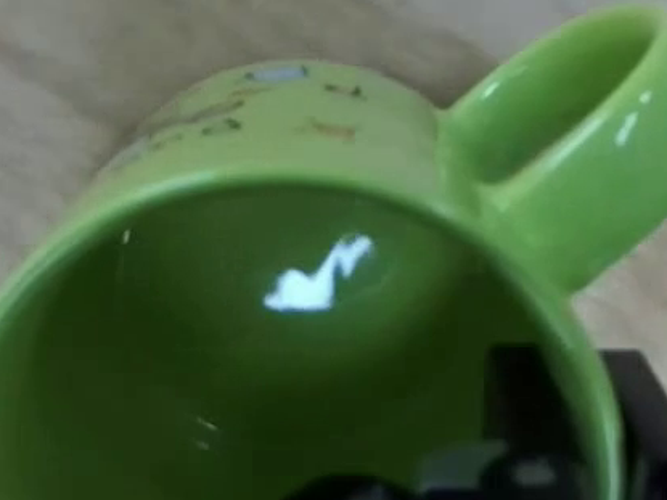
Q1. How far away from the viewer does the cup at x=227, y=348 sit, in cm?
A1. 23.8 cm

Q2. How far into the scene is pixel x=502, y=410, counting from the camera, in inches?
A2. 5.9 in

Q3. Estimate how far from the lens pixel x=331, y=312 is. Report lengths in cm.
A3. 23.8 cm

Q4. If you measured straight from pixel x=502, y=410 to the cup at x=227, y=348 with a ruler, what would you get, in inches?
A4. 3.9 in

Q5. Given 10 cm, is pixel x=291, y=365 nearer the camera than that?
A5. No

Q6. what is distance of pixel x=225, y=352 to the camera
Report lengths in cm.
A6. 23.8 cm

